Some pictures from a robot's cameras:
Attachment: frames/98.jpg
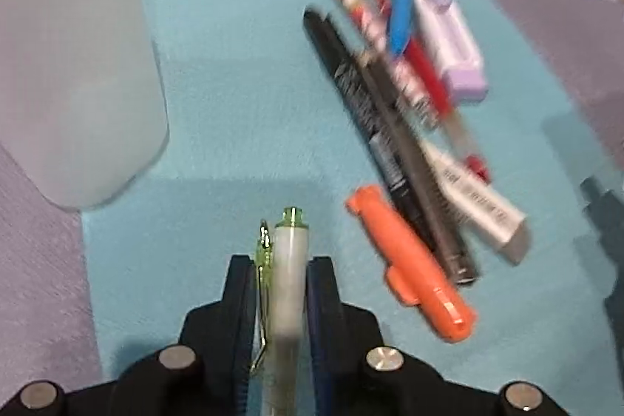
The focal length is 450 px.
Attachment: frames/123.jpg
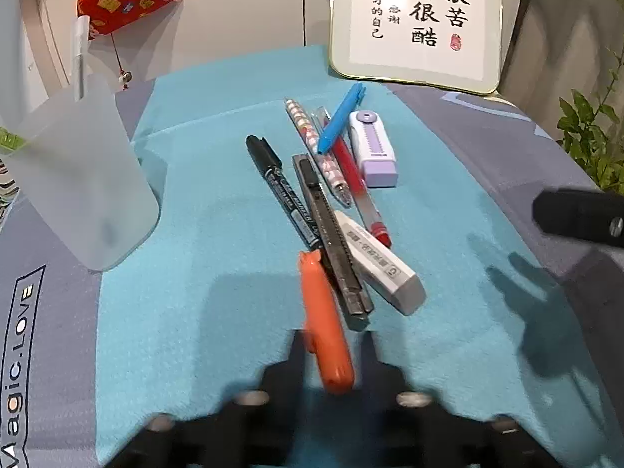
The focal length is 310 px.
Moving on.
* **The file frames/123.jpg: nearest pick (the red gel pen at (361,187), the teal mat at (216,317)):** teal mat
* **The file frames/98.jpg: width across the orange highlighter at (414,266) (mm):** 18
